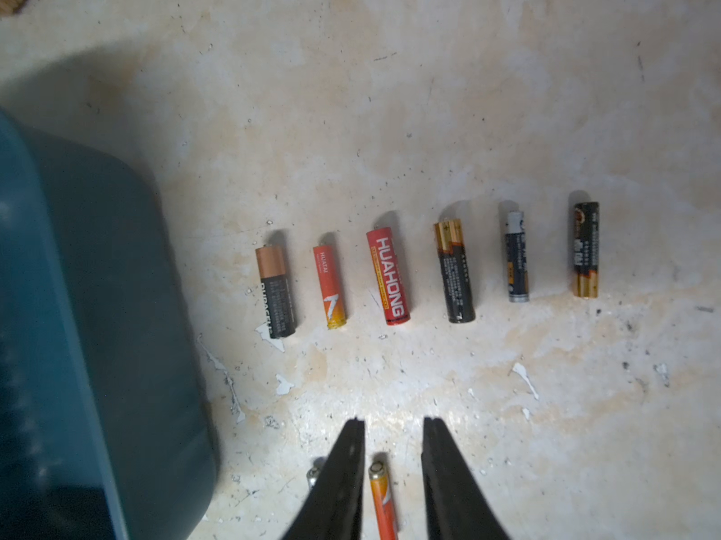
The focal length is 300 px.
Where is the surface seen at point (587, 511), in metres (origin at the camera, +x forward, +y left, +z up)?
(0.153, -0.119, -0.118)

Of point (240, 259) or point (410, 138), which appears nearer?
point (410, 138)

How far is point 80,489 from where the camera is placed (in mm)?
220

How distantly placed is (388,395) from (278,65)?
0.185 meters

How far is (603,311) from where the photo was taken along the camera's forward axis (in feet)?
0.475

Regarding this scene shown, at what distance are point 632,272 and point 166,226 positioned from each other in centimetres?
26.1

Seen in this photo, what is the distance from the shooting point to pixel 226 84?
181 mm

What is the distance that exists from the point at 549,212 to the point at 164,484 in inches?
8.97

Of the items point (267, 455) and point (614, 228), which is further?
point (267, 455)

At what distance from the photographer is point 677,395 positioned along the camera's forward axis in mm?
140

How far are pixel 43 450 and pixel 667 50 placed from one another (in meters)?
0.431

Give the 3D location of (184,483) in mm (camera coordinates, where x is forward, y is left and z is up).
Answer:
(169, 93, -106)

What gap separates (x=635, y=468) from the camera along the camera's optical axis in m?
0.147

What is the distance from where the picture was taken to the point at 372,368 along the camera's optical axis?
17.3 centimetres

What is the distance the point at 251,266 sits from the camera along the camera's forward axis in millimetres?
185

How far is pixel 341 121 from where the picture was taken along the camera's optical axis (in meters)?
0.167

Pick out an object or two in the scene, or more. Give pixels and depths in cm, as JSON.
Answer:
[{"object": "orange battery", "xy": [382, 500], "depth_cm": 16.9}]

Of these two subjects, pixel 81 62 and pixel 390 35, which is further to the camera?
pixel 81 62
